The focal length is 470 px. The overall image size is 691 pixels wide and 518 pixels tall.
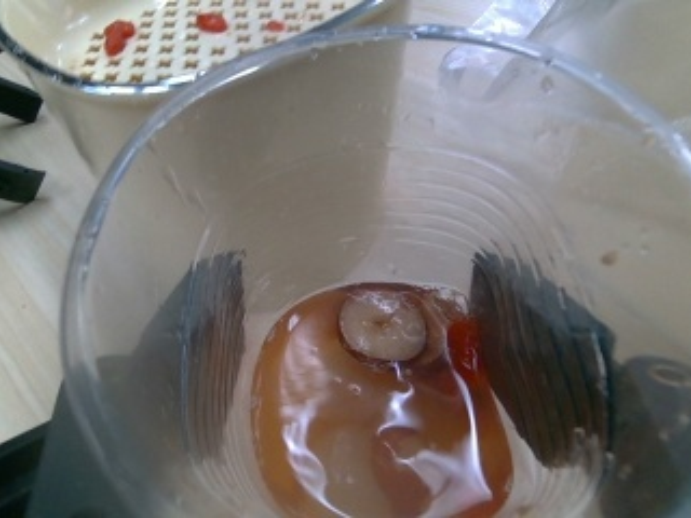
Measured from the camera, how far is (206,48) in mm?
181

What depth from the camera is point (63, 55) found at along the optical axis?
18.4 cm

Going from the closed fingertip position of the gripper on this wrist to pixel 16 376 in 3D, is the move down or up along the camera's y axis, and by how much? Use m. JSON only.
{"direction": "down", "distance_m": 0.047}

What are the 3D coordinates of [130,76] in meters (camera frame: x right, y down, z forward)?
(-0.081, -0.069, 0.172)

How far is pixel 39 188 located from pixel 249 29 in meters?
0.194

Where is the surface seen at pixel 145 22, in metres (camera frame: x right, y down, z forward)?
(-0.087, -0.103, 0.198)

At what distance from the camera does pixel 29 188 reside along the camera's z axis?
27.2 centimetres

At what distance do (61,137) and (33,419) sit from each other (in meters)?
0.212

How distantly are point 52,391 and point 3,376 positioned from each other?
1.12 inches

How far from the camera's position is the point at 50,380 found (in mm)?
210

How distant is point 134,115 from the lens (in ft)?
0.339

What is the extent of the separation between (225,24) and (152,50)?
32 millimetres

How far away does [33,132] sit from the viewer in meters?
0.327

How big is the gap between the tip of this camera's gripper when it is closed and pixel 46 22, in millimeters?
177

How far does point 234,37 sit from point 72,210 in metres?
0.165

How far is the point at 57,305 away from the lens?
0.235 m

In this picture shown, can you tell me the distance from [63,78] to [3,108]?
10.50 inches

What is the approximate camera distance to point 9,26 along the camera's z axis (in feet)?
0.508

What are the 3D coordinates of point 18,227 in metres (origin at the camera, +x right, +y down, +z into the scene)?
(-0.198, -0.019, 0.270)

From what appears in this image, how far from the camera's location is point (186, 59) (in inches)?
6.94
